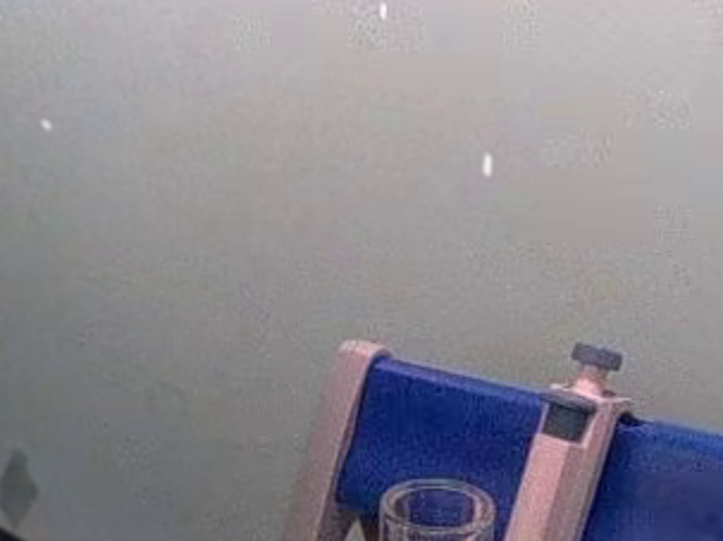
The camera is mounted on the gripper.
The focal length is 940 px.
The spot at x=36, y=344 is at a depth of 32.5 inches.
The real-world distance between the spot at x=409, y=430 and the spot at x=559, y=334 is approximately 4.7 inches.
From the spot at x=127, y=67 to the spot at x=199, y=530 it is 13.8 inches.
Comparing how far the spot at x=409, y=430 and the spot at x=559, y=334 are from the camera, the farther is the spot at x=559, y=334.
The spot at x=199, y=530 has a depth from the camera of 27.2 inches.
